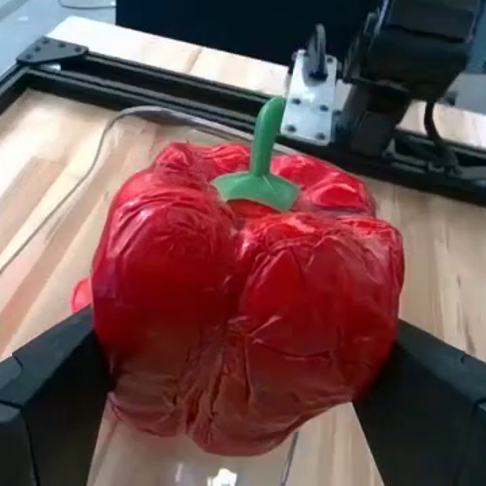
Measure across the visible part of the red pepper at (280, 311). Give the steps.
True span ≈ 5.7 cm
Edge pixels: (96, 252), (390, 346)
Apparent span = √((390 - 96)² + (346 - 252)²) = 309 px
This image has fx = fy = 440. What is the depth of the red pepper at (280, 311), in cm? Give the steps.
Distance from the camera = focal length · true span / apparent span = 440 · 5.7 / 309 = 8.1 cm
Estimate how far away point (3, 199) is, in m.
0.372
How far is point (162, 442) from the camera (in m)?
0.259
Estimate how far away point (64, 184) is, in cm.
39.0
